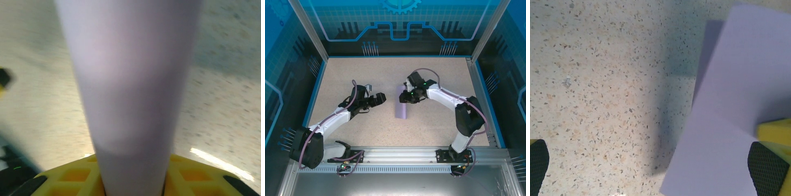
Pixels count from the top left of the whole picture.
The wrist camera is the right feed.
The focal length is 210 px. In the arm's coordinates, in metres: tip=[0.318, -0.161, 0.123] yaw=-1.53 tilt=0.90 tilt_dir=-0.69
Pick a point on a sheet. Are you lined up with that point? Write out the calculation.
Sheet: pixel (752, 100)
Spot straight below the gripper: (563, 128)
Gap right in the image ≈ 0.120 m
Gap up in the image ≈ 0.024 m
Image right, in the arm's axes = (cos(yaw), sin(yaw)) = (cos(-1.53), sin(-1.53)) = (0.041, -0.999)
Image up, in the arm's axes = (-sin(yaw), cos(yaw)) = (0.999, 0.041)
Move = gap right · image right + gap up · image up = 0.120 · (0.041, -0.999) + 0.024 · (0.999, 0.041) = (0.029, -0.119) m
New position = tip + move = (0.318, -0.161) + (0.029, -0.119) = (0.347, -0.280) m
Length of the move = √(0.029² + (-0.119)²) = 0.122 m
Lined up (within 0.02 m)? 0.122 ≥ 0.02, so no
